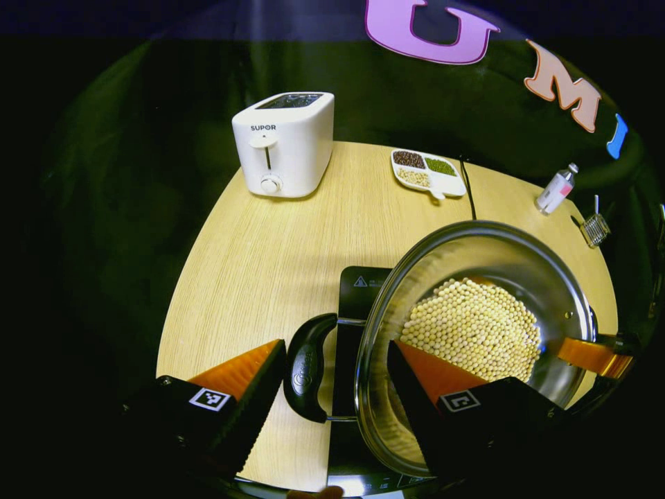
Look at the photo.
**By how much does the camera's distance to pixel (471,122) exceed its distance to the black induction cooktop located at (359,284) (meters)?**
0.171 m

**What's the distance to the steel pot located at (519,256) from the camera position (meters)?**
0.167 m

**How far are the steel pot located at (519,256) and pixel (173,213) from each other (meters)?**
0.471 m

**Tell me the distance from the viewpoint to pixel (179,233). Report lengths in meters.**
0.308 m

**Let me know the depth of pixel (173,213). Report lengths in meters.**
0.288 m

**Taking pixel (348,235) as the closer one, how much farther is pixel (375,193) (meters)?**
0.058 m

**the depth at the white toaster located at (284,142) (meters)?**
0.246 m

